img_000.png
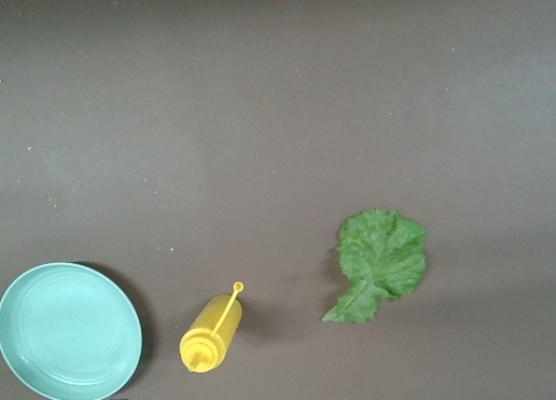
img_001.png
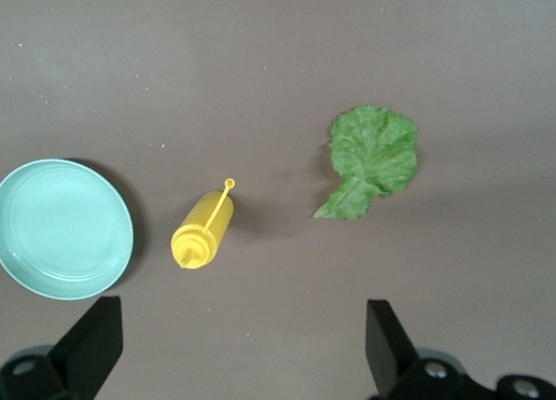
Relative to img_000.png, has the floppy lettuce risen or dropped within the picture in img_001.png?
risen

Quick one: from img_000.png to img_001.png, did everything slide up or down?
up

